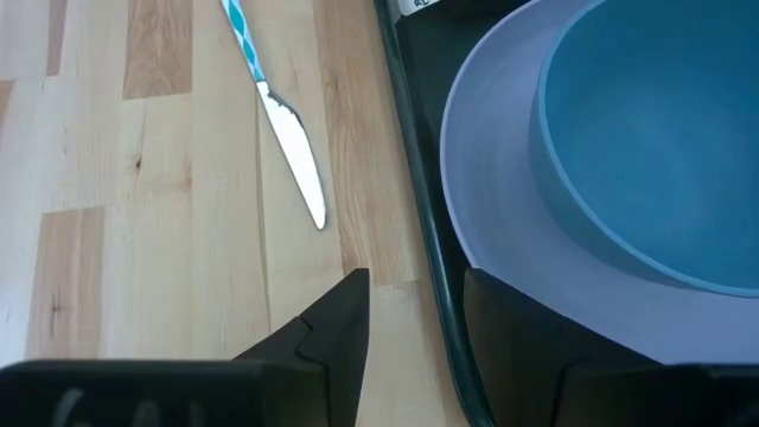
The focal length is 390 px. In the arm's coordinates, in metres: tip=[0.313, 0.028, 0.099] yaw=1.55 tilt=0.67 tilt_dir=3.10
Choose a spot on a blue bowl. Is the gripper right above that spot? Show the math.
Blue bowl: at (652, 132)
Going straight down, the gripper lands at: (395, 311)
Error right in the picture ≈ 0.160 m
Error up in the picture ≈ 0.106 m
Picture right, in the arm's axes = (cos(yaw), sin(yaw)) = (cos(1.55), sin(1.55)) = (0.021, 1.000)
Picture up, in the arm's axes = (-sin(yaw), cos(yaw)) = (-1.000, 0.021)
Move = error right × picture right + error up × picture up = 0.160 × (0.021, 1.000) + 0.106 × (-1.000, 0.021) = (-0.103, 0.162) m
New position = tip + move = (0.313, 0.028) + (-0.103, 0.162) = (0.210, 0.190) m
Length of the move = √((-0.103)² + 0.162²) = 0.192 m
Lined up (within 0.02 m)? 0.192 ≥ 0.02, so no
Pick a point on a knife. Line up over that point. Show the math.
Knife: at (279, 119)
Going straight down, the gripper lands at: (395, 311)
Error right in the picture ≈ -0.076 m
Error up in the picture ≈ 0.123 m
Picture right, in the arm's axes = (cos(yaw), sin(yaw)) = (cos(1.55), sin(1.55)) = (0.021, 1.000)
Picture up, in the arm's axes = (-sin(yaw), cos(yaw)) = (-1.000, 0.021)
Move = error right × picture right + error up × picture up = -0.076 × (0.021, 1.000) + 0.123 × (-1.000, 0.021) = (-0.125, -0.073) m
New position = tip + move = (0.313, 0.028) + (-0.125, -0.073) = (0.188, -0.045) m
Length of the move = √((-0.125)² + (-0.073)²) = 0.145 m
Lined up already (within 0.02 m)? 0.145 ≥ 0.02, so no
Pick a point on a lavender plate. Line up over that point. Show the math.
Lavender plate: at (498, 178)
Going straight down, the gripper lands at: (395, 311)
Error right in the picture ≈ 0.062 m
Error up in the picture ≈ 0.077 m
Picture right, in the arm's axes = (cos(yaw), sin(yaw)) = (cos(1.55), sin(1.55)) = (0.021, 1.000)
Picture up, in the arm's axes = (-sin(yaw), cos(yaw)) = (-1.000, 0.021)
Move = error right × picture right + error up × picture up = 0.062 × (0.021, 1.000) + 0.077 × (-1.000, 0.021) = (-0.076, 0.064) m
New position = tip + move = (0.313, 0.028) + (-0.076, 0.064) = (0.237, 0.092) m
Length of the move = √((-0.076)² + 0.064²) = 0.099 m
Lined up already (within 0.02 m)? 0.099 ≥ 0.02, so no
